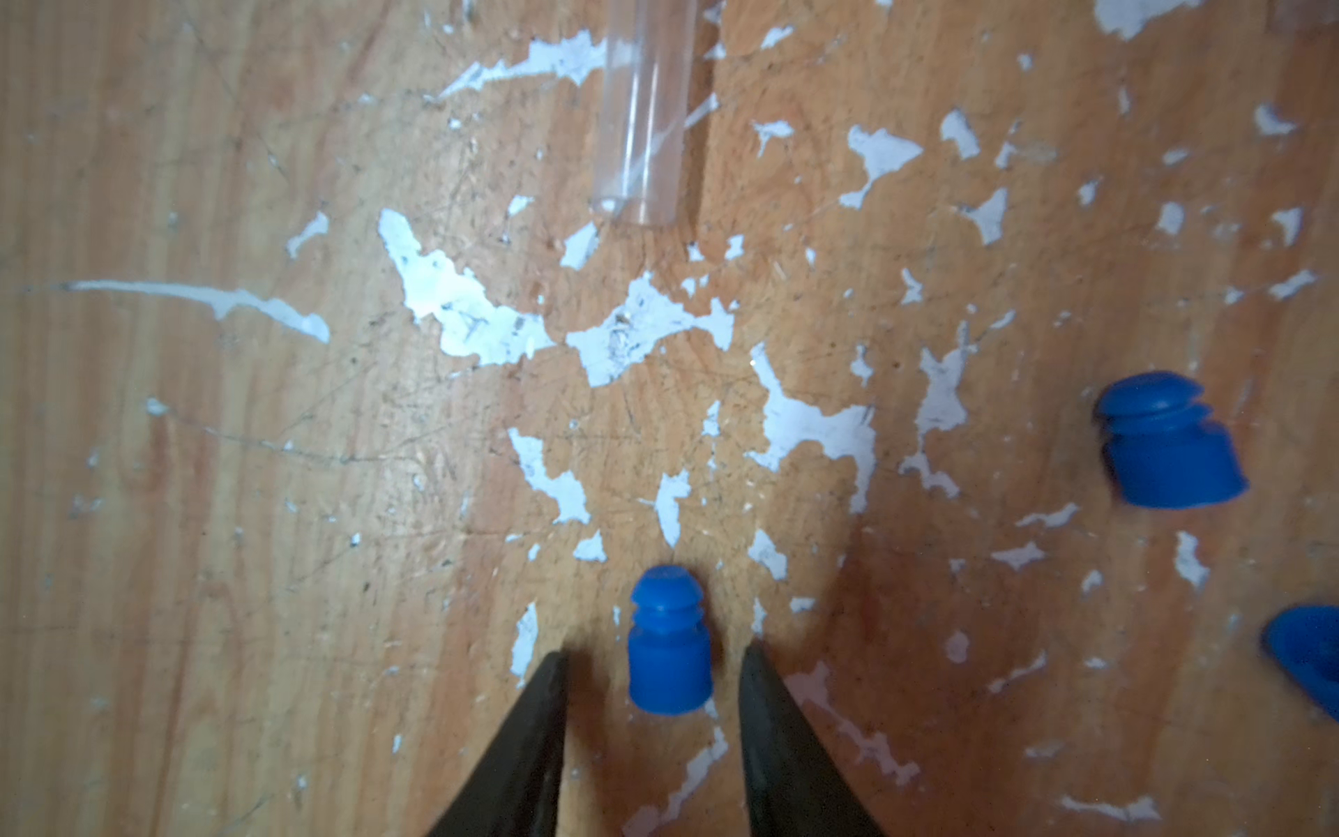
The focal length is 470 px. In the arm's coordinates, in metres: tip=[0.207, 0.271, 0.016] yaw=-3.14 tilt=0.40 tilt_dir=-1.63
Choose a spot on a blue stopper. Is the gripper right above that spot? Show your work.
Blue stopper: pixel (669, 644)
Going straight down, the gripper lands at: (658, 675)
Offset right in the image ≈ 0.002 m
Offset up in the image ≈ 0.012 m
Image right, in the arm's axes = (cos(yaw), sin(yaw)) = (cos(-3.14), sin(-3.14)) = (-1.000, -0.002)
Image up, in the arm's axes = (-sin(yaw), cos(yaw)) = (0.002, -1.000)
Move = offset right × image right + offset up × image up = 0.002 × (-1.000, -0.002) + 0.012 × (0.002, -1.000) = (-0.002, -0.012) m
Target = tip + move = (0.207, 0.271) + (-0.002, -0.012) = (0.205, 0.259) m
Length of the move = √((-0.002)² + (-0.012)²) = 0.012 m
Lined up (within 0.02 m)? 0.012 < 0.02, so yes
